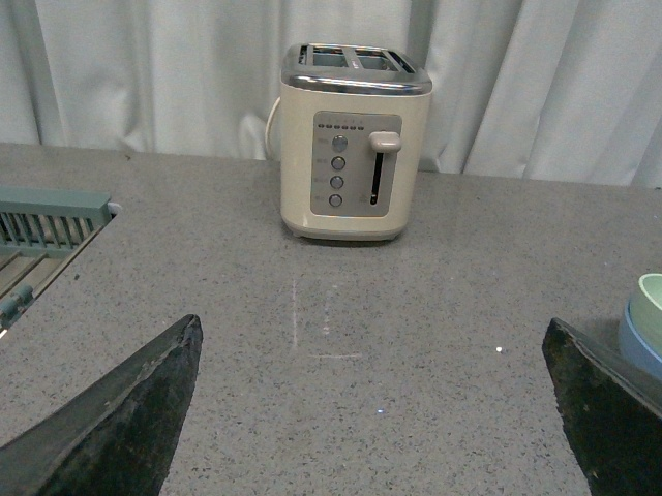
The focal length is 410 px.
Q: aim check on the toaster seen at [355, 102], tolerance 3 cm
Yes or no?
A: yes
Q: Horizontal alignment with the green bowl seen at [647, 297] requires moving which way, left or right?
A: right
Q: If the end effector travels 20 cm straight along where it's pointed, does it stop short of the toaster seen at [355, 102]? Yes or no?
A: yes
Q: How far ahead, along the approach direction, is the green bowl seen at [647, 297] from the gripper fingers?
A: about 17.7 cm
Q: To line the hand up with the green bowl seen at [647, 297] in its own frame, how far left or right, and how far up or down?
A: right 23.4 cm and down 11.9 cm
